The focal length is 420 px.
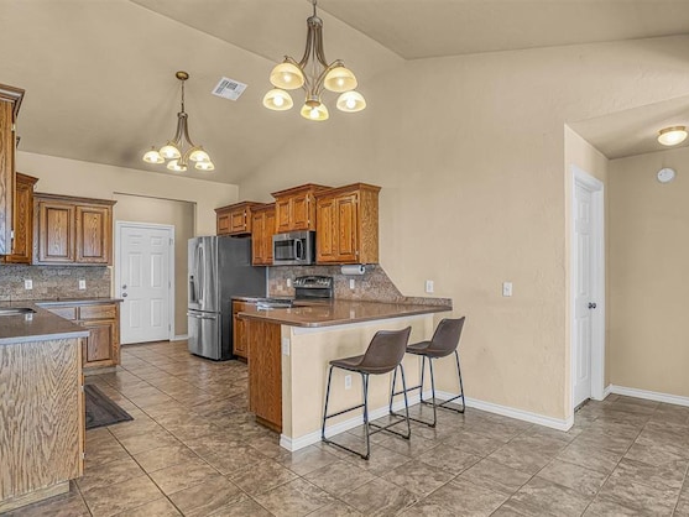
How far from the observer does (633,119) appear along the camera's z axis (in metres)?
3.33

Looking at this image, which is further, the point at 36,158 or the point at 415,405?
the point at 36,158

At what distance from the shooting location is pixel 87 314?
5193mm

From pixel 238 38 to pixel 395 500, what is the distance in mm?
4196

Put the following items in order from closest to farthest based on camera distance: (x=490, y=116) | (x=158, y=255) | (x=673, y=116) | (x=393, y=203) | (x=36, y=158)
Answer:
1. (x=673, y=116)
2. (x=490, y=116)
3. (x=393, y=203)
4. (x=36, y=158)
5. (x=158, y=255)

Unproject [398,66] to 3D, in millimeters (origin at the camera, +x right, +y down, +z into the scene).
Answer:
(595, -2098, 4604)

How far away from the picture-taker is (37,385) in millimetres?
2347

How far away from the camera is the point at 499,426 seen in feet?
11.5

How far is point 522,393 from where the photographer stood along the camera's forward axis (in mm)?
3656

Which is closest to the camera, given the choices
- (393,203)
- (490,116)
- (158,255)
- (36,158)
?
(490,116)

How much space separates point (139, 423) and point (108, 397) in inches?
38.0

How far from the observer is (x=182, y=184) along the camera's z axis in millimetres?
6817

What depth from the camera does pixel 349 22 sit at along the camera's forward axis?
374cm

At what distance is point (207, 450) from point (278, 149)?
4476 mm

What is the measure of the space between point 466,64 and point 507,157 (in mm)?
1023

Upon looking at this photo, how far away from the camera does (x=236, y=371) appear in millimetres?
5319

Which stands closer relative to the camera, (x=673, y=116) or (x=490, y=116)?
(x=673, y=116)

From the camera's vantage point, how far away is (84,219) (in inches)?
217

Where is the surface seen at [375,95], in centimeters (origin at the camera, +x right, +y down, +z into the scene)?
(36, -189, 490)

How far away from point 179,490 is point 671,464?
317 centimetres

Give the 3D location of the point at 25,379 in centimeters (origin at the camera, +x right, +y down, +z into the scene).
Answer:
(-174, 66, 231)

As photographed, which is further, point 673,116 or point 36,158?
point 36,158

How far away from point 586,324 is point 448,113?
253 centimetres
